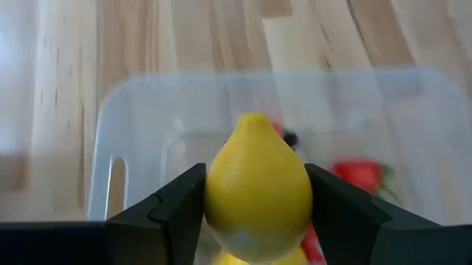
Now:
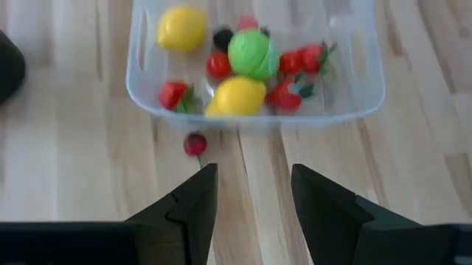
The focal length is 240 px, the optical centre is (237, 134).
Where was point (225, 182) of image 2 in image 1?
out of view
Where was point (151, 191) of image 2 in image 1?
out of view
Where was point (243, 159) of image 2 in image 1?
out of view
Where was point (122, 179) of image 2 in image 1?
out of view
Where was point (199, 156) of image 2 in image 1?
out of view
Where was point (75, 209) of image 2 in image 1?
out of view
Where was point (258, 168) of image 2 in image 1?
out of view
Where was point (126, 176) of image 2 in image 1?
out of view
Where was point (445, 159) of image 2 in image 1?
out of view
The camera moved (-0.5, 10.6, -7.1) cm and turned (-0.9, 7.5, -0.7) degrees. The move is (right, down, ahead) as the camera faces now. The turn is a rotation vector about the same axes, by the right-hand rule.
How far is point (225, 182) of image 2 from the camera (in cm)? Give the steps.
Same point in image 1: out of view, so can't triangulate
Depth: about 23.4 cm
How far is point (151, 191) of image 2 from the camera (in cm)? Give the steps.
Same point in image 1: out of view, so can't triangulate
Depth: about 22.5 cm
